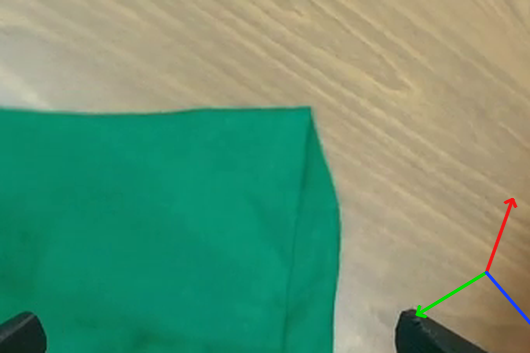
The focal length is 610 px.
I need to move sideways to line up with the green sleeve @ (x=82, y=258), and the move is 6.7 centimetres left.
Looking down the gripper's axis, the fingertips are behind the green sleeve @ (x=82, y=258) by 10.0 centimetres.
